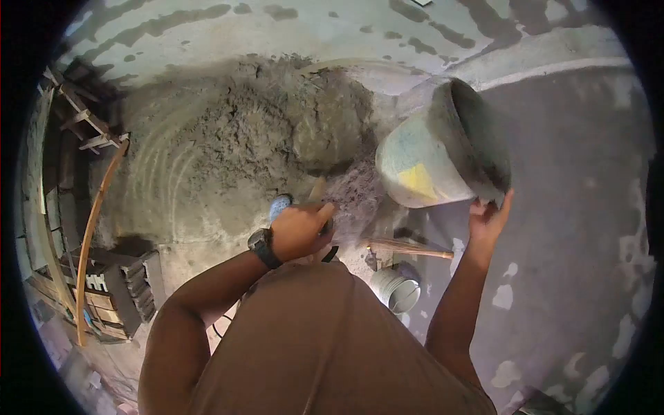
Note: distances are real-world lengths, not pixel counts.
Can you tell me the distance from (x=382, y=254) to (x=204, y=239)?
4.274 ft

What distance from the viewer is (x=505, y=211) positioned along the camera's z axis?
370mm

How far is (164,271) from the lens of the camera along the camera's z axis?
3.455 feet

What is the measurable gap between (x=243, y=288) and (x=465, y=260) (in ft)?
1.476

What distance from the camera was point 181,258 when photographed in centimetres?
110.8

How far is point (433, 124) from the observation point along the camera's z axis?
39.1 centimetres

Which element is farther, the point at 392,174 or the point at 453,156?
the point at 392,174

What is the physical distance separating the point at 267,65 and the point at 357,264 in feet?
4.891

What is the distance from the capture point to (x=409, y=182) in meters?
0.529

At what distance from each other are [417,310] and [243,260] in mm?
1617

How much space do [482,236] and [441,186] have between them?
0.156 metres

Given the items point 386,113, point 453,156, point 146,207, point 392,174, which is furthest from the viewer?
point 386,113

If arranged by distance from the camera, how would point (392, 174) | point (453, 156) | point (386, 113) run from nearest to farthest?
point (453, 156)
point (392, 174)
point (386, 113)

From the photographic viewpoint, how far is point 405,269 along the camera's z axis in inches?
67.09

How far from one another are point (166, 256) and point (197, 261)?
239mm

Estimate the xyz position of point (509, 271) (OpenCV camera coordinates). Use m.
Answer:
(0.869, 0.320, 0.783)

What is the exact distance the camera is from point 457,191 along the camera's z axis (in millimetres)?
443

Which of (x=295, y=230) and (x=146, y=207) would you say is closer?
(x=295, y=230)

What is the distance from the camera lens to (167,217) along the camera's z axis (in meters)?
1.046

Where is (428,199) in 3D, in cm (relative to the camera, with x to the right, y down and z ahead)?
(23.9, -2.2, 53.4)

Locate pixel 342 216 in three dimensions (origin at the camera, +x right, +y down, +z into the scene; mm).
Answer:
(23, 57, 1481)

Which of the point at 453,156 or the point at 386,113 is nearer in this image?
the point at 453,156

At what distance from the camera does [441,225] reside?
1307 millimetres
